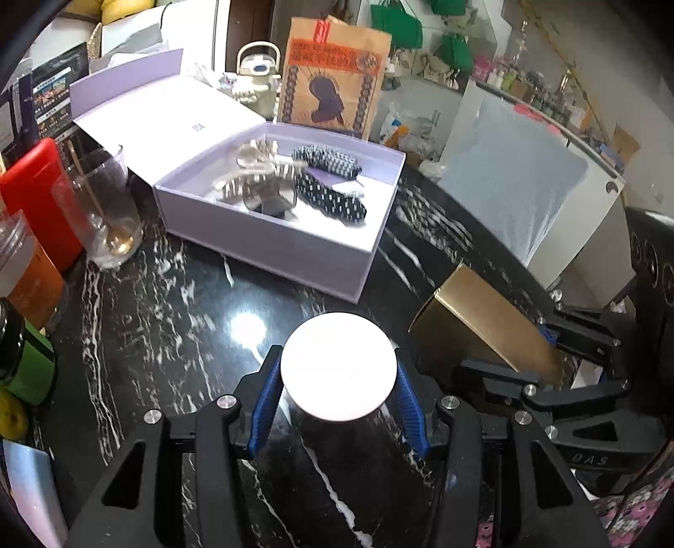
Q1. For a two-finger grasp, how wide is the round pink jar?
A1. 4.9 centimetres

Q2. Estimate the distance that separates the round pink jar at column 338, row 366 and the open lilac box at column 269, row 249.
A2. 13.7 centimetres

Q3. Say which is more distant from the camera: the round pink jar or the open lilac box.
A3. The open lilac box

